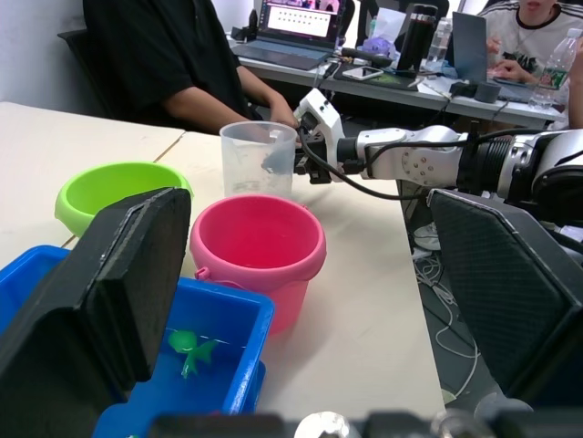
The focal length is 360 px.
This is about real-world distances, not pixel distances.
If I drew a straight line from pixel x=520, y=356 to pixel x=331, y=88, how long would it be? Tell me briefly.
=> 1126 mm or so.
Is it pixel x=241, y=298 or pixel x=402, y=374 that's closer to the camera? Tell me briefly.
=> The closer one is pixel x=241, y=298.
Which is closer to the camera if you compare pixel x=491, y=340 and pixel x=239, y=230? Tell me briefly.
=> Looks like pixel x=491, y=340.
